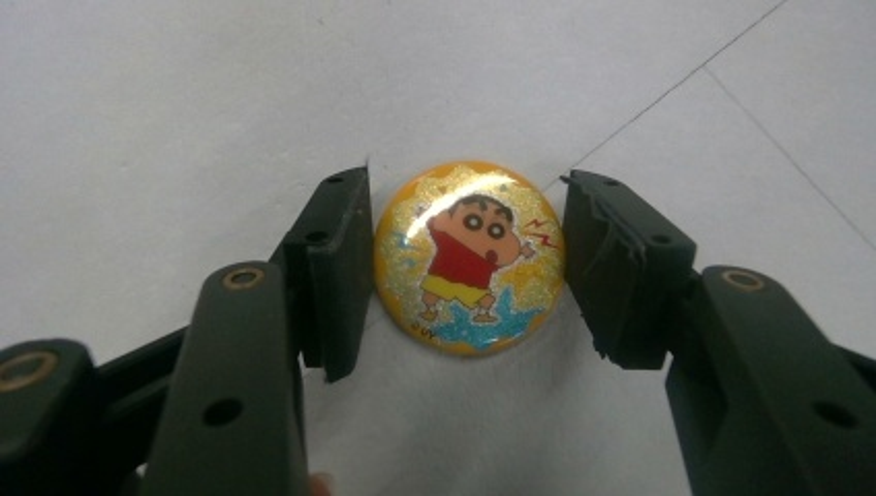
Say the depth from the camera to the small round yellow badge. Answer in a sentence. It's roughly 92 mm from the lens.
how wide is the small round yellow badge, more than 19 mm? Yes
